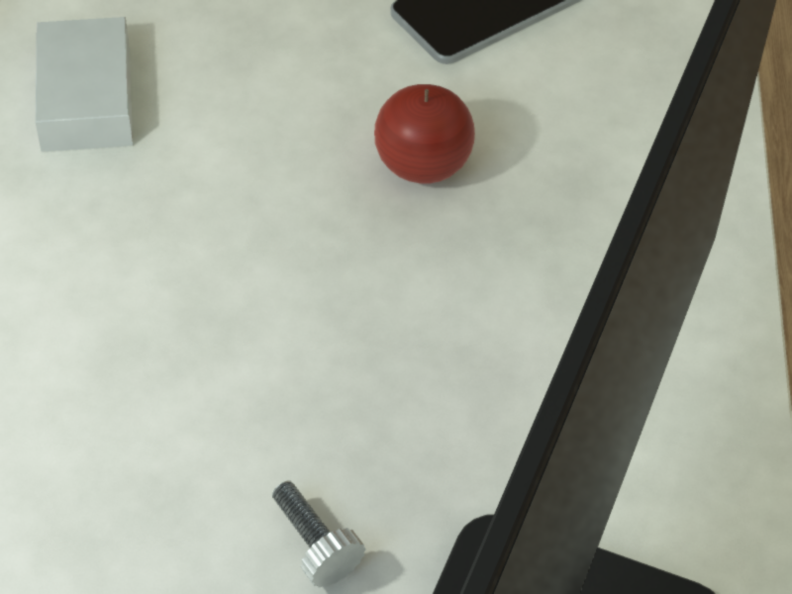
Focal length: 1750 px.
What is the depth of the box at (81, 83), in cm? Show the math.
Actual span ~ 6.8 cm
Opposite edges: (35, 85), (130, 82)
Apparent span = sqrt((130 - 35)**2 + (85 - 82)**2) = 95 px
Depth = focal length * actual span / apparent span = 1750 * 6.8 / 95 = 125.3 cm
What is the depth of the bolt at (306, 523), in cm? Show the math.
Actual span ~ 6.9 cm
Opposite edges: (277, 485), (346, 575)
Apparent span = sqrt((346 - 277)**2 + (575 - 485)**2) = 113 px
Depth = focal length * actual span / apparent span = 1750 * 6.9 / 113 = 106.9 cm
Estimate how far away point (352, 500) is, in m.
1.090
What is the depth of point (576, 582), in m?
0.868
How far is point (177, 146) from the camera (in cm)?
127.3
